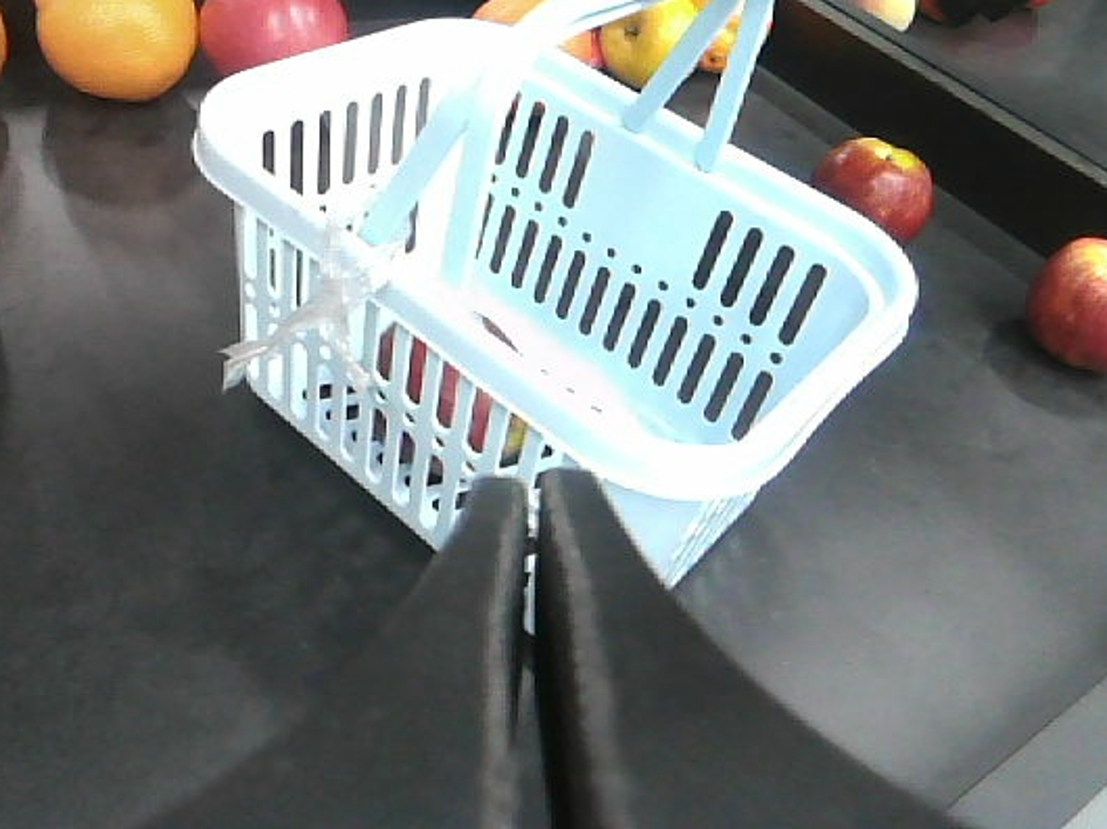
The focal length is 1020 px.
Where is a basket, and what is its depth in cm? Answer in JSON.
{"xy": [809, 318], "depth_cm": 46.6}
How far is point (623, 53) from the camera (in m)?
0.823
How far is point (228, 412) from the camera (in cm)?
49.2
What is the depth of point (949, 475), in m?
0.559
